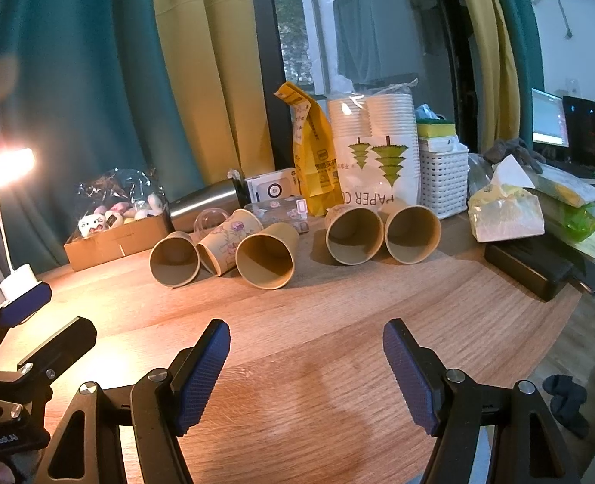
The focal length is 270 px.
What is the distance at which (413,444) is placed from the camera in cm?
11.9

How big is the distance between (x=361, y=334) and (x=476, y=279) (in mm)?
154

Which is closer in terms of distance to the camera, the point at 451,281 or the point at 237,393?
the point at 237,393

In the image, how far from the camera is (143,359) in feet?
0.718

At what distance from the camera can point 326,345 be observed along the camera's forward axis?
0.217 meters

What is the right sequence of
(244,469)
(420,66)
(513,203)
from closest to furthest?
(244,469) < (513,203) < (420,66)

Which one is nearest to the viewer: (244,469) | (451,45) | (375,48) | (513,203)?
(244,469)

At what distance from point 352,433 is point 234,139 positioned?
21.80 inches

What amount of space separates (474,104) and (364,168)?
916 millimetres

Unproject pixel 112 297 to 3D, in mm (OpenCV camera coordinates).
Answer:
(-287, 82, 331)

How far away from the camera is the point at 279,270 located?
0.335 metres

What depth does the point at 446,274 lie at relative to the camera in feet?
0.886

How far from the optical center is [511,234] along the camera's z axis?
22.8 cm

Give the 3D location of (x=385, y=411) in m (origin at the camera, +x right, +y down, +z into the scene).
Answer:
(0.060, 0.115, 0.148)

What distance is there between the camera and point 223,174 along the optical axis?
56.1cm

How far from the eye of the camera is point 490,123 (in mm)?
744

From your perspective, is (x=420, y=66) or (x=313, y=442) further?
(x=420, y=66)

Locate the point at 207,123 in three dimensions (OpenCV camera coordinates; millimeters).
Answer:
(-186, -243, 484)

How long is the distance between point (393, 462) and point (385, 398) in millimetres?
52

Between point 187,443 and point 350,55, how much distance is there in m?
1.716

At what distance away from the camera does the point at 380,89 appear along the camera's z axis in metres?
0.326

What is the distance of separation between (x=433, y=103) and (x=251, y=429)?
52.93 inches

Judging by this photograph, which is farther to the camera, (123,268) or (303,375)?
(123,268)
